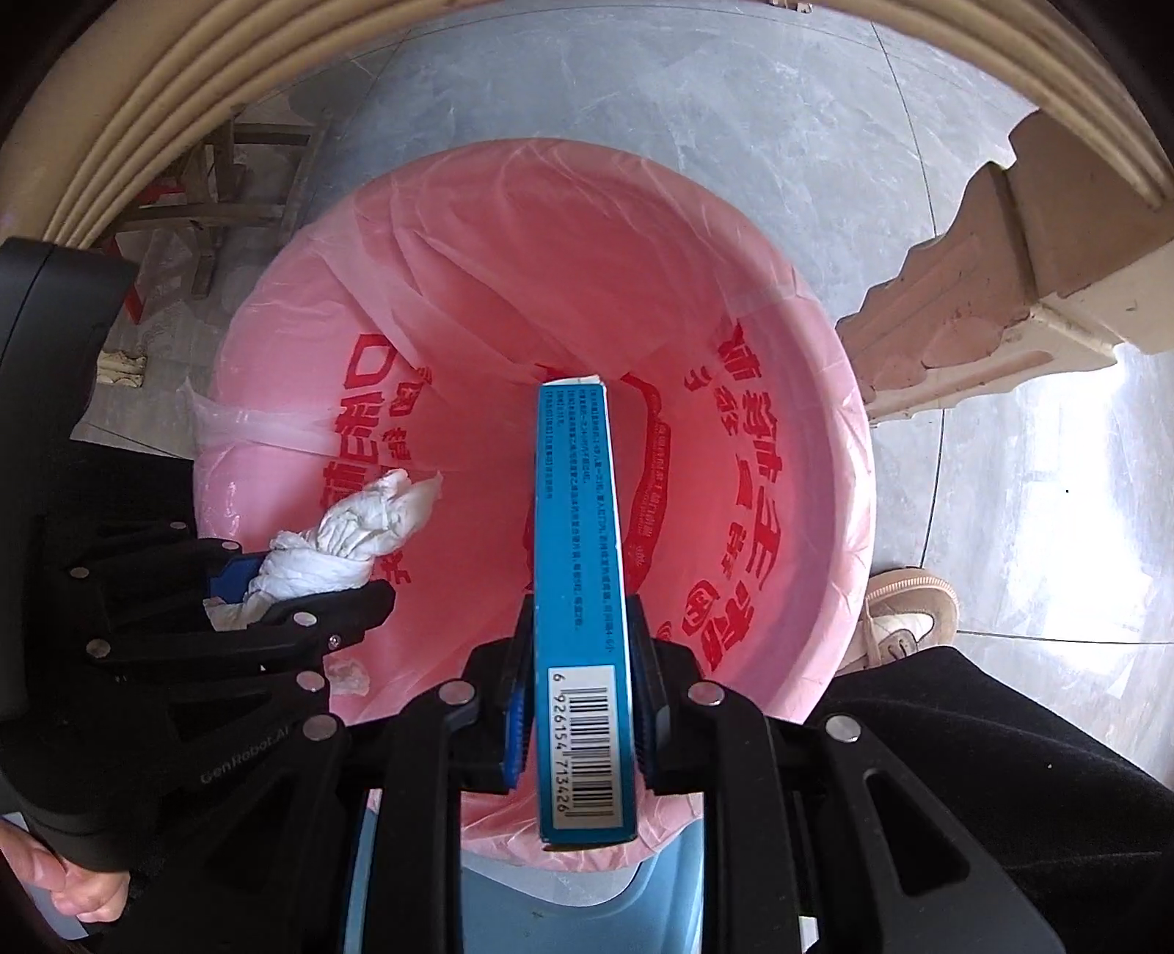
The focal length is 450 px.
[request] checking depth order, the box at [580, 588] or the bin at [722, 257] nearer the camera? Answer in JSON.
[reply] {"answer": "box"}
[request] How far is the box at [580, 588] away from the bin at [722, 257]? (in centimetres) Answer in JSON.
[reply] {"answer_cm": 9.9}
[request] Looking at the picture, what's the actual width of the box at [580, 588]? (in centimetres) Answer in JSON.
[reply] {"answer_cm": 1.9}
